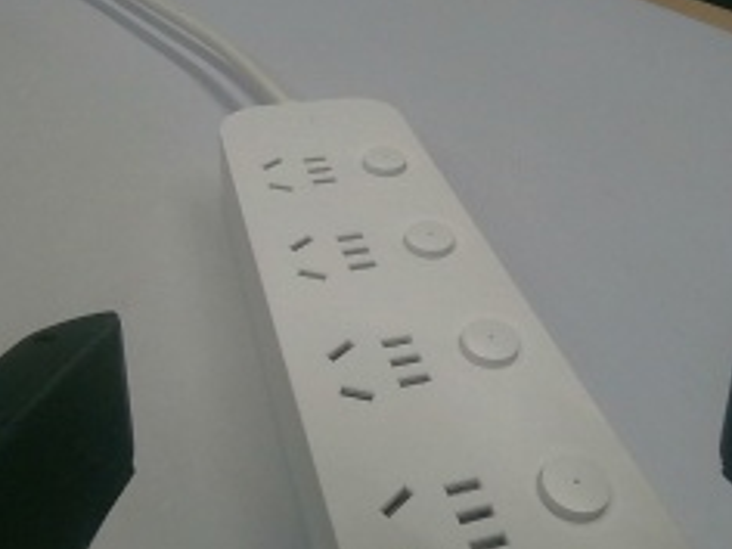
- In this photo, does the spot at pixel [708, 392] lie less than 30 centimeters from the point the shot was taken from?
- Yes
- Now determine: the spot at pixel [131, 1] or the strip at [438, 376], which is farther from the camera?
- The spot at pixel [131, 1]
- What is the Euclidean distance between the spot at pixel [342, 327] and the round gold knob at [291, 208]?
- This image doesn't seem to have a round gold knob in it.
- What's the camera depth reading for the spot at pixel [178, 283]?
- About 22.0 centimeters
